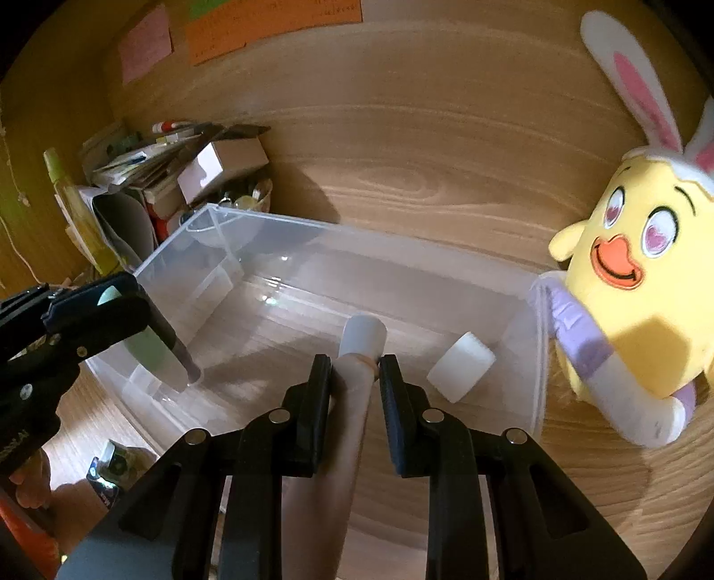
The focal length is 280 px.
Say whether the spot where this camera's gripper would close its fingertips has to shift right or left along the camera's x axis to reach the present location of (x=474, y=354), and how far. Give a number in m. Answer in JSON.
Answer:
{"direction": "right", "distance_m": 0.067}

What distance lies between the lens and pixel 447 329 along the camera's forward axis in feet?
0.641

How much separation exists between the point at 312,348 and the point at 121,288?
137 mm

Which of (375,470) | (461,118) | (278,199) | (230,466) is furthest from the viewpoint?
(278,199)

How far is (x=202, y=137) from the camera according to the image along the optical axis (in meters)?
0.209

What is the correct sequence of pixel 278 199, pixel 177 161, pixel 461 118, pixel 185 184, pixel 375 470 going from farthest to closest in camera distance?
pixel 278 199
pixel 185 184
pixel 177 161
pixel 461 118
pixel 375 470

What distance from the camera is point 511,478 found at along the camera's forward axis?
5.1 centimetres

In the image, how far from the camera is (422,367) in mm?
182

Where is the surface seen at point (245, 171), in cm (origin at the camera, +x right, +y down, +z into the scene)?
(-10.8, -12.7, 24.6)

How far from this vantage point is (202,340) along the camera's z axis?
211mm

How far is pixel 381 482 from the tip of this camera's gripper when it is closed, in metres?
0.073

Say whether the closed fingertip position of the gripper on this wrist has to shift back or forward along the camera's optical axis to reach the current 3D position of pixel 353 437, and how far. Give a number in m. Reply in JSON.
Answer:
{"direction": "back", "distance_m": 0.046}

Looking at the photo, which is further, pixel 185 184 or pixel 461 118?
pixel 185 184

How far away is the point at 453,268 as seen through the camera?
0.152m

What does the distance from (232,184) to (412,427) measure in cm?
27.6

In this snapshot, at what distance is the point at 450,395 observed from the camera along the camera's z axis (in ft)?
0.486

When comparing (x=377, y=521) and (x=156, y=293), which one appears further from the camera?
(x=156, y=293)

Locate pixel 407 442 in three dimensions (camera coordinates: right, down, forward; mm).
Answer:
(16, 42, 70)

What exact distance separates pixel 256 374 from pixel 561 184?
0.291 m

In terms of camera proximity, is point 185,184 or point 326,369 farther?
point 185,184

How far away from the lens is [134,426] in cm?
15.6

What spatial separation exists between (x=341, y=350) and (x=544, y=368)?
92 millimetres

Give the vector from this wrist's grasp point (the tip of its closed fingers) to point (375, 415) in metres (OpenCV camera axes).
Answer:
(0.013, 0.038, 0.033)

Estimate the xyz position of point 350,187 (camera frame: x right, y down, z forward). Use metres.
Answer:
(-0.001, -0.110, 0.263)

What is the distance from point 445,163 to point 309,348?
0.620 ft

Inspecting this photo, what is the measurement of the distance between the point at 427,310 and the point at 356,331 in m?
0.083

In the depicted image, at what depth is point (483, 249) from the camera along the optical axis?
0.250 meters
